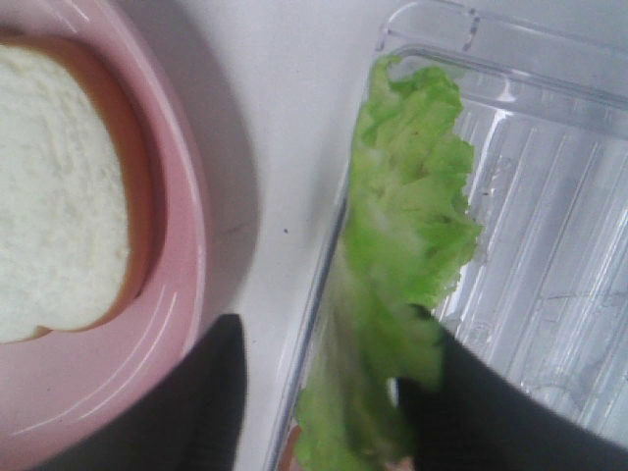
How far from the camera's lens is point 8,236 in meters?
0.152

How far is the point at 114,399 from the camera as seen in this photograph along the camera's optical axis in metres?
0.181

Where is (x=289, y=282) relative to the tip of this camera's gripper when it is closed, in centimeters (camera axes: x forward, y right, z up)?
(5.9, -0.9, 0.8)

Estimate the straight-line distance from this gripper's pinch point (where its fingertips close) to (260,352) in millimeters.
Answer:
73

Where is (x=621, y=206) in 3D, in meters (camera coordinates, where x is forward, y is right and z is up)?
(0.166, 0.103, 0.004)

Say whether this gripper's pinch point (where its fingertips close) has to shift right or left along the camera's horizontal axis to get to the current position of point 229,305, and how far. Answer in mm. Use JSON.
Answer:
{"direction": "left", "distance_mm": 32}

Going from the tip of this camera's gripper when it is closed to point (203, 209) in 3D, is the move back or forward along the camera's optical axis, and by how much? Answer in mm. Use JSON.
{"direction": "forward", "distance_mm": 21}

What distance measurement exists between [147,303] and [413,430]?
0.109m

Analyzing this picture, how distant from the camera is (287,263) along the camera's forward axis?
177 mm

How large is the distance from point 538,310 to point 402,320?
0.102m

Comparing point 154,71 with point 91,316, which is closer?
point 154,71

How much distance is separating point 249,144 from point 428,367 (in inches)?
3.90

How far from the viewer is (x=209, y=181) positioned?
0.169m

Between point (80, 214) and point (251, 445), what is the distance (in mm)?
113

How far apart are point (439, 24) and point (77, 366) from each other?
17.5cm

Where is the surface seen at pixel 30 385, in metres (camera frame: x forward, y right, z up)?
(0.188, -0.107, -0.064)

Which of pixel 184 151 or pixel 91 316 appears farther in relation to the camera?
pixel 91 316

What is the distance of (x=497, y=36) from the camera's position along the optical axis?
15.1 cm

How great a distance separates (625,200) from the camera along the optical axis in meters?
0.166

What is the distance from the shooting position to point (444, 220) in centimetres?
15.7

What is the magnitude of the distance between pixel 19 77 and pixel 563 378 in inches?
8.14

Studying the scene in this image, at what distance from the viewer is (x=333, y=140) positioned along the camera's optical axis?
6.48 inches

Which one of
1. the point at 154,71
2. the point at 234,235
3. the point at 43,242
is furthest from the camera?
the point at 234,235

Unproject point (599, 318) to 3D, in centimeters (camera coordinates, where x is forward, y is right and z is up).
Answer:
(17.7, 10.2, -3.6)

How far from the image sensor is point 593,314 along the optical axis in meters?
0.177

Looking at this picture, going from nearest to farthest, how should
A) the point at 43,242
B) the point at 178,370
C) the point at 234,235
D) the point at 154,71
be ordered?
the point at 178,370, the point at 154,71, the point at 43,242, the point at 234,235

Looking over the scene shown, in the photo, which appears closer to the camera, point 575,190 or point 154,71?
point 154,71
